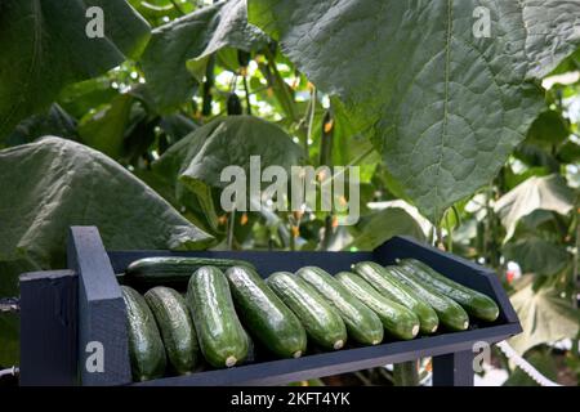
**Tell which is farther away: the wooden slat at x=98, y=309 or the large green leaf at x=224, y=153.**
The large green leaf

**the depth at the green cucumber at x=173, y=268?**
119.6 cm

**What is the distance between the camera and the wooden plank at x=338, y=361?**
105.3 cm

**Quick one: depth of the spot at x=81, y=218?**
130.4 cm

